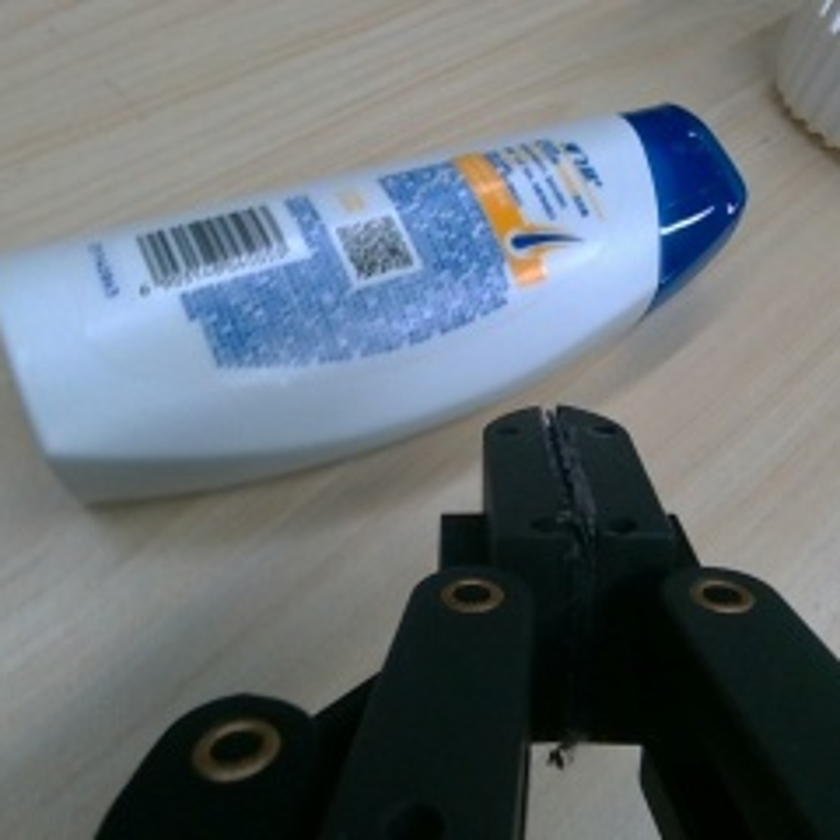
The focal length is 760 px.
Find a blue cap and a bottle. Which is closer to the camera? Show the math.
Blue cap: at (698, 180), depth ≈ 18.0 cm
Bottle: at (257, 334), depth ≈ 14.1 cm
Comparison: 14.1 < 18.0
Closer: bottle
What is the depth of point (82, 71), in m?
0.207
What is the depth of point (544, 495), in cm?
8.6
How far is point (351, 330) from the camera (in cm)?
14.6
